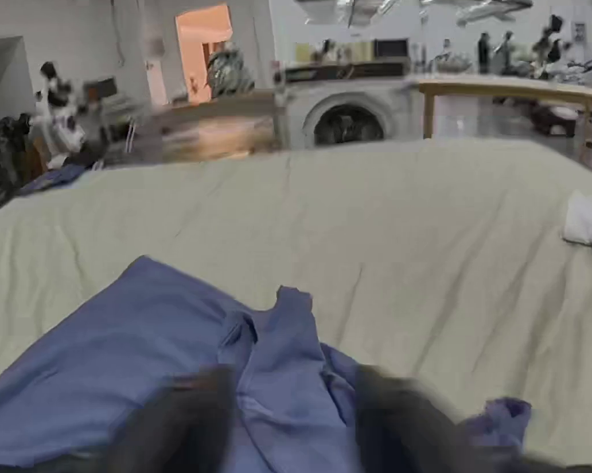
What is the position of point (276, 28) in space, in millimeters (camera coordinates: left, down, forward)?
(374, -4184, 5684)

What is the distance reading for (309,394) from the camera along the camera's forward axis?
26.6cm

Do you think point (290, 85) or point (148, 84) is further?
point (148, 84)

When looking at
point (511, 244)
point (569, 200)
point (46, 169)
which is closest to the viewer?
point (511, 244)

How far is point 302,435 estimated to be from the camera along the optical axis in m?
0.237

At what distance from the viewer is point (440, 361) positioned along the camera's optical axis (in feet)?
0.969

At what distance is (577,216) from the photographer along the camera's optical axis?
432 mm

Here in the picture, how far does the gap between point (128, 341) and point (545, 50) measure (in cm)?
488.7

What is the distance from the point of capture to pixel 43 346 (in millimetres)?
350

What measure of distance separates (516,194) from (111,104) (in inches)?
241.64

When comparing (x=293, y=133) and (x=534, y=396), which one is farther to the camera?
(x=293, y=133)

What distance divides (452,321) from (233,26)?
674.9 cm

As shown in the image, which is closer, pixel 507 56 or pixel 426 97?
pixel 426 97

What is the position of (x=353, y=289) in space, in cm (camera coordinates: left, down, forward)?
(-7.4, 6.9, 41.4)

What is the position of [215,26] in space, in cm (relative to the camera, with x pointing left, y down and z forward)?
(161.2, -422.8, 553.6)

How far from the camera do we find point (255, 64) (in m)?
5.757

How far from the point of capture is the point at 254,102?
5.175 ft

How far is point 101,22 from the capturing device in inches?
185.41

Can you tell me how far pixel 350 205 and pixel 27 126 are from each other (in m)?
5.010

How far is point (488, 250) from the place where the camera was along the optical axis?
0.439 metres

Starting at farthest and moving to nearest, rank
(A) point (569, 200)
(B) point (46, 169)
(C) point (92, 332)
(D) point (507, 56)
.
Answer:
(D) point (507, 56), (B) point (46, 169), (A) point (569, 200), (C) point (92, 332)

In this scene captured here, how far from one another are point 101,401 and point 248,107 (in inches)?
62.23

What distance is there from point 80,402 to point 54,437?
5.3 cm
